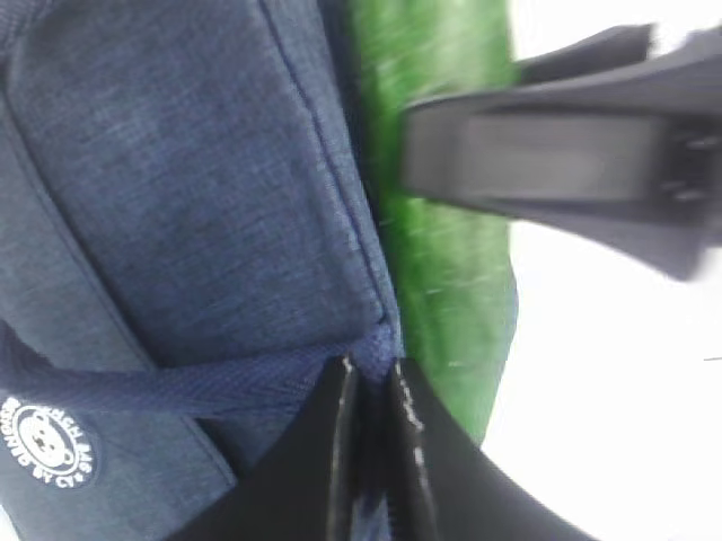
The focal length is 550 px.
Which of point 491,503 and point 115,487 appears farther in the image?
point 115,487

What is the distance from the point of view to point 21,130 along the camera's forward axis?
0.128 metres

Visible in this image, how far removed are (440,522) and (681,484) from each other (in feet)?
1.870

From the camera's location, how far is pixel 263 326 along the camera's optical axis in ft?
0.413

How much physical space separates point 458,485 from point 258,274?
6.7cm

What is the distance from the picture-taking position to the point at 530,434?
1.313 feet

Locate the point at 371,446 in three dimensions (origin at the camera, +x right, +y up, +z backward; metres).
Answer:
(0.002, -0.037, -0.105)

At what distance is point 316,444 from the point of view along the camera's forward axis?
0.270 ft

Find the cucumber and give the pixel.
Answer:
(451,283)

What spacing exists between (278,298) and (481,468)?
62 millimetres

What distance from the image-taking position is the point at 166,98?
11.9cm

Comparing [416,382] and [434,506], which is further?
[416,382]

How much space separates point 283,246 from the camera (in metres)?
0.120

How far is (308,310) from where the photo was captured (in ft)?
0.401

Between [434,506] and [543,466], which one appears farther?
[543,466]

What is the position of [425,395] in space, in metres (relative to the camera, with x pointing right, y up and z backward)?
(0.011, -0.025, -0.097)

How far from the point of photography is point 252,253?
0.122 metres
